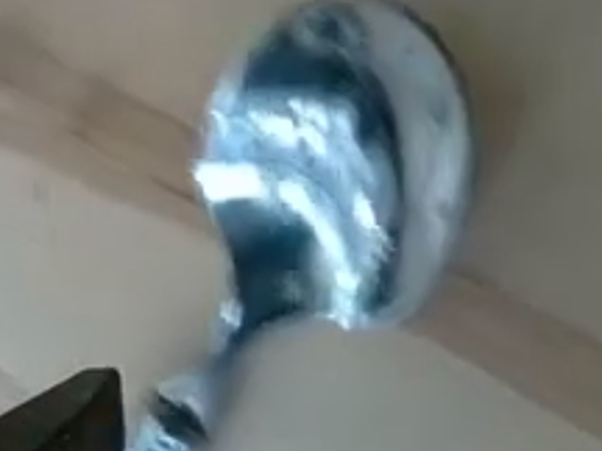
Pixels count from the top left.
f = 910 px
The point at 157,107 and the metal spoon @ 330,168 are 3.6 centimeters apart.
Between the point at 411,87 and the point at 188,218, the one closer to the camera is the point at 411,87.
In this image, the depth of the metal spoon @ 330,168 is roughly 10.0 centimeters.
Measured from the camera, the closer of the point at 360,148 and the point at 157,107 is the point at 360,148.
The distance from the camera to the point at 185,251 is 13.1 centimeters.
